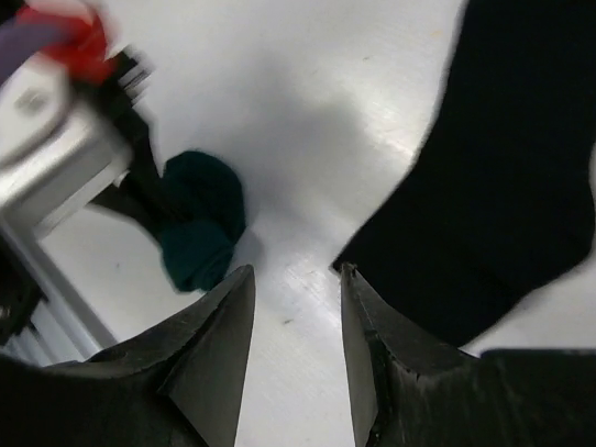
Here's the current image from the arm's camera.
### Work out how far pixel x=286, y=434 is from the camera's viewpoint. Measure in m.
Close to 0.27 meters.

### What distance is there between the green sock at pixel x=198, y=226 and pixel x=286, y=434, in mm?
Approximately 145 millimeters.

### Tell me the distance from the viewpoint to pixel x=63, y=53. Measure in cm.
Pixel x=63, y=53 sits about 13 centimeters away.

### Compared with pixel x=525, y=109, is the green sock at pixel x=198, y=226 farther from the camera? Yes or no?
Yes.

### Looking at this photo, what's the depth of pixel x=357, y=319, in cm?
Pixel x=357, y=319 sits about 10 centimeters away.

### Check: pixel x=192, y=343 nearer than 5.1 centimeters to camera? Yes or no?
No.

